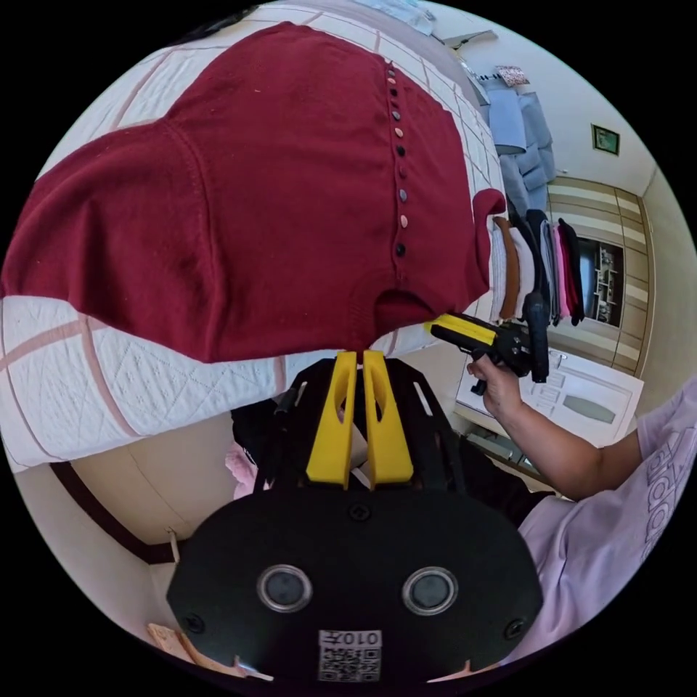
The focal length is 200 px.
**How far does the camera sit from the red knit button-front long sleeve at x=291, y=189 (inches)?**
about 6.3in

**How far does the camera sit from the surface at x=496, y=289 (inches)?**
about 22.1in

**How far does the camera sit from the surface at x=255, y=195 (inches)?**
about 5.6in

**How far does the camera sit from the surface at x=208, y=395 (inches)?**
about 7.4in

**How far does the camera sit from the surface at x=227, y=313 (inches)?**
about 6.4in

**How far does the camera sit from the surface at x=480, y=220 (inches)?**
about 16.0in

